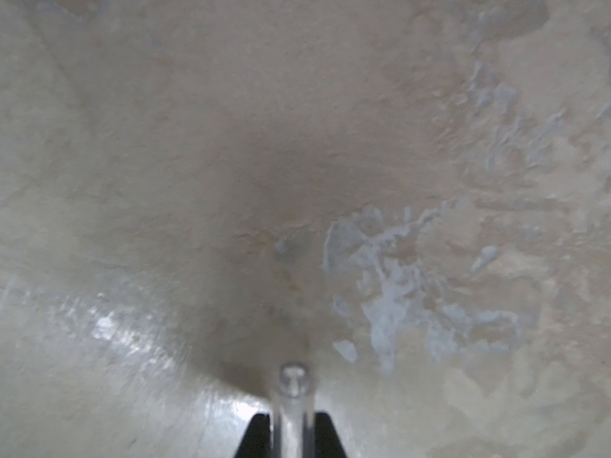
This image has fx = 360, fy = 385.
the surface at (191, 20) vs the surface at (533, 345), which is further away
surface at (533, 345)
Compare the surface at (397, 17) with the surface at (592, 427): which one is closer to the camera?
surface at (397, 17)
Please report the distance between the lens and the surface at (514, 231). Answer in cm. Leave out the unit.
10.2
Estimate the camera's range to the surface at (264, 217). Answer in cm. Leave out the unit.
9.4
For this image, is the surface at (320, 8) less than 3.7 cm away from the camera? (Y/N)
N
